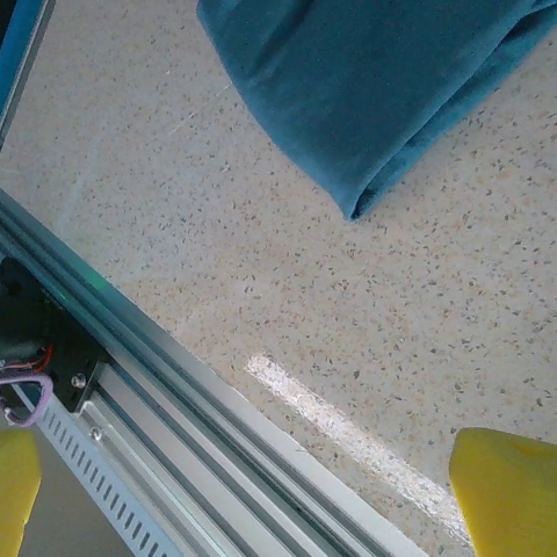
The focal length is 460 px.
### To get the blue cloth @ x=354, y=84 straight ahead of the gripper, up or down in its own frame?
Go up.

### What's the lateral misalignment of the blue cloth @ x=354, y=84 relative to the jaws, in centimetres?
Should be 6.7 cm to the right.

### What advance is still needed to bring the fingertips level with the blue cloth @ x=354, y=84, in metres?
That'd be 0.223 m.

